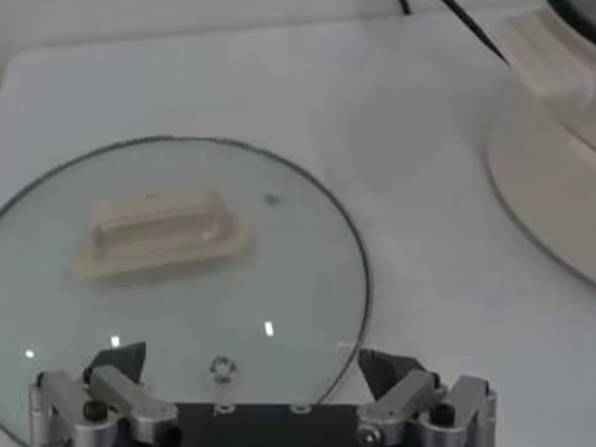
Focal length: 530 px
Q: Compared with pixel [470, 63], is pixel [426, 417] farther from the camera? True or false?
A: False.
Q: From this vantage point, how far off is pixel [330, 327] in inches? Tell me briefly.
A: Estimated at 13.1 in.
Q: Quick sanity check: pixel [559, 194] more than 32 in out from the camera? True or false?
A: False.
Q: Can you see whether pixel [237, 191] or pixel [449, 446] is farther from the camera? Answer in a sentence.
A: The more distant is pixel [237, 191].
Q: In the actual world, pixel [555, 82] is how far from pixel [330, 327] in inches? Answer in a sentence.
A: It's about 7.3 in.
